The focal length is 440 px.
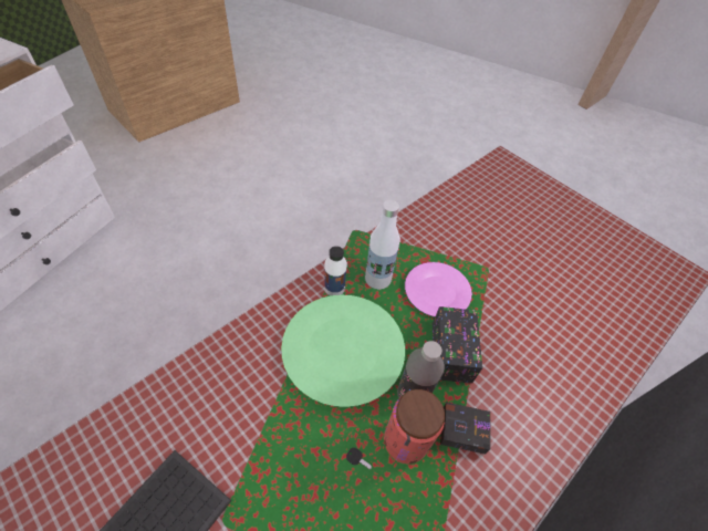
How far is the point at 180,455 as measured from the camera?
0.744 meters

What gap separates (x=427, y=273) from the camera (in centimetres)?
101.8

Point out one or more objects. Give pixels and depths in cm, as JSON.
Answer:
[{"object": "plate", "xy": [437, 288], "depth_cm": 100.0}, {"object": "box", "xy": [458, 343], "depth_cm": 84.1}, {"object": "bottle", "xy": [423, 370], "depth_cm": 72.3}]

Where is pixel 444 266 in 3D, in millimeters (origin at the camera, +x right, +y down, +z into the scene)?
(209, 1, 1028)

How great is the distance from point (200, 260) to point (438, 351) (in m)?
1.368

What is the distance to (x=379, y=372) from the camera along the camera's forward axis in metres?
0.860

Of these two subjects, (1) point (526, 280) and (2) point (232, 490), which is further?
(1) point (526, 280)

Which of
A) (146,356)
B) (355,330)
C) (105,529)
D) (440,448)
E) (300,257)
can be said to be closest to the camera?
(105,529)

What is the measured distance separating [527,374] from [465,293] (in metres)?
0.209

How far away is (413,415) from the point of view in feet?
2.208

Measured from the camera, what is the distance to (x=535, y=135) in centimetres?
252.0

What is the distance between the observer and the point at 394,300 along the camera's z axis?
97.7 cm

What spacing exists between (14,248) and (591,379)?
183.3 cm

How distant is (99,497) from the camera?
71.1 cm

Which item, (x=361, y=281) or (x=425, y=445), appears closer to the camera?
(x=425, y=445)

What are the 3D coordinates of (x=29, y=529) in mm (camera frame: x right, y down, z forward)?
(-497, 404, 679)

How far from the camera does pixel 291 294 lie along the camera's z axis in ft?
3.188

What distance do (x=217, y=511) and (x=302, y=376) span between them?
0.842ft
